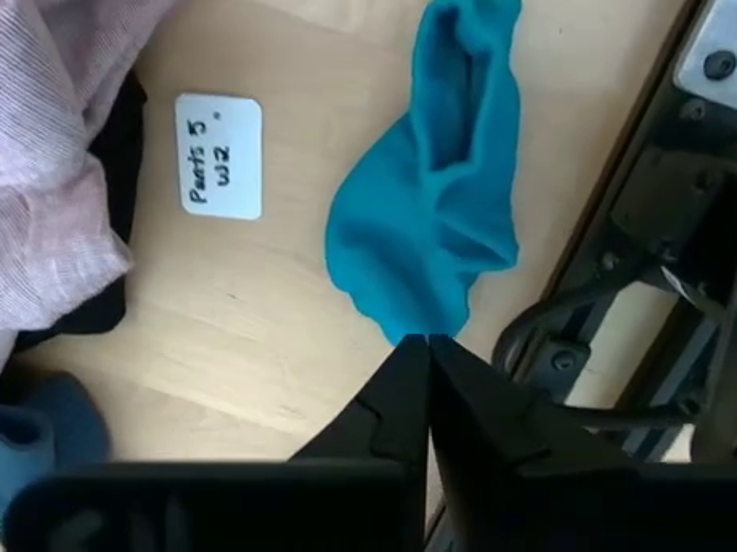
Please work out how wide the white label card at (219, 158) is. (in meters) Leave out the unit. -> 0.037
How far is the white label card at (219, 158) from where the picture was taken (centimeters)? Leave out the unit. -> 21.6
